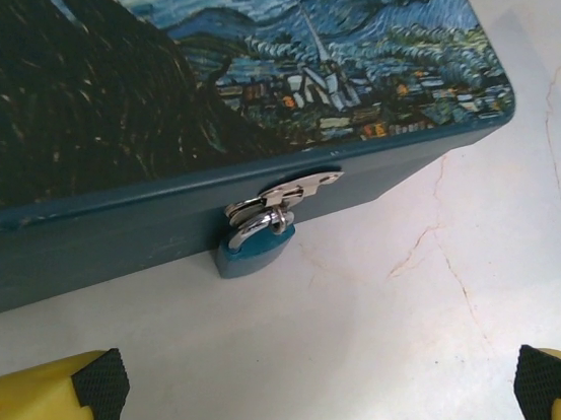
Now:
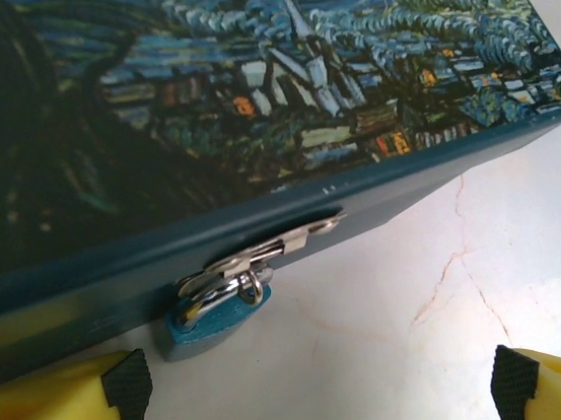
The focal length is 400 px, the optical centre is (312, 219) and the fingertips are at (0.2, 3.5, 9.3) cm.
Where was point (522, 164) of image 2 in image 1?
[496, 166]
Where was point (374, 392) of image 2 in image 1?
[354, 321]
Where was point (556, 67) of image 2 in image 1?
[500, 86]
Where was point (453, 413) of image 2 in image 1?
[414, 345]
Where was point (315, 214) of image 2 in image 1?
[324, 167]
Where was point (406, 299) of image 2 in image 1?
[386, 257]
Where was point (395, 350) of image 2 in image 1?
[373, 293]
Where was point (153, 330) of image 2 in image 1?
[213, 254]
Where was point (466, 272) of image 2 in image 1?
[436, 242]
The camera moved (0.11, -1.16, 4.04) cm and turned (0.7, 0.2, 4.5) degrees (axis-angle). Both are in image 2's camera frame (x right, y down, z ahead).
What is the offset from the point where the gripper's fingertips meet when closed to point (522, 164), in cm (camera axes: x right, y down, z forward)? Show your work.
In image 1: (496, 166)
Lens distortion: small
With the camera's turn undone = (496, 166) rotated by (-0.7, -0.2, -4.5) degrees = (489, 157)
Parallax in x = 489 - 522 = -33 px
Pixels from centre = 489 - 312 = 177 px
Depth = (focal length × move right - pixels from centre × move ahead) / parallax = (400 × 0.11 - 177 × 4.04) / (-33) = (44 - 715.08) / (-33) = -671.08 / (-33) = 20.3 cm
Right of the camera = (x - centre x) × depth / focal length = (522 - 312) × 20.3 / 400 = 10.7 cm
Down from the camera = (y - centre y) × depth / focal length = (164 - 219) × 20.3 / 400 = -2.8 cm
Offset = (right, down, depth) - fingertips = (10.7, -2.8, 20.3) - (0.2, 3.5, 9.3) = (10.5, -6.3, 11.0) cm
Between the fingers? no
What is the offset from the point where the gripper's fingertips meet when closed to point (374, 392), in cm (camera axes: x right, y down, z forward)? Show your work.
In image 1: (354, 321)
Lens distortion: small
With the camera's turn undone = (354, 321) rotated by (-0.7, -0.2, -4.5) degrees = (361, 323)
Parallax in y = 323 - 392 = -69 px
Pixels from centre = 323 - 219 = 104 px
Depth = (focal length × move down - pixels from centre × move ahead) / parallax = (400 × (-1.16) - 104 × 4.04) / (-69) = (-464 - 420.16) / (-69) = -884.16 / (-69) = 12.8 cm
Right of the camera = (x - centre x) × depth / focal length = (374 - 312) × 12.8 / 400 = 2.0 cm
Down from the camera = (y - centre y) × depth / focal length = (392 - 219) × 12.8 / 400 = 5.5 cm
Offset = (right, down, depth) - fingertips = (2.0, 5.5, 12.8) - (0.2, 3.5, 9.3) = (1.8, 2.0, 3.5) cm
Between the fingers? no
